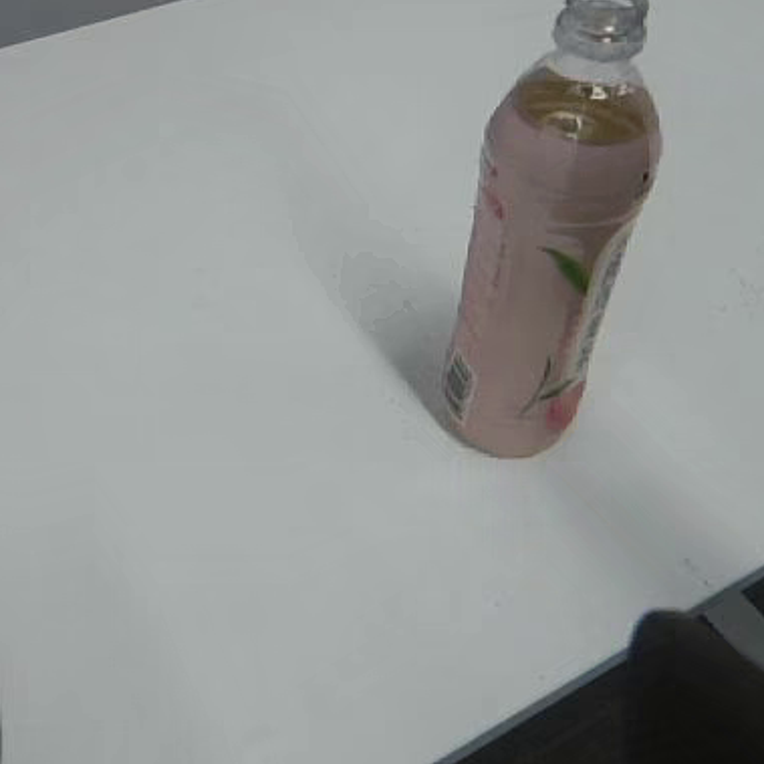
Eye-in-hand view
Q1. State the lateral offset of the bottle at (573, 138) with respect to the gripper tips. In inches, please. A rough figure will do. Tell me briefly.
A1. Roughly 4in to the right for the bottle.

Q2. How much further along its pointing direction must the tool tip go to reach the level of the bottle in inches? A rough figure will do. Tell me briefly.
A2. Looks like 10in.

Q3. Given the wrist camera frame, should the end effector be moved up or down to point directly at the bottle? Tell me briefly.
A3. Should be up.

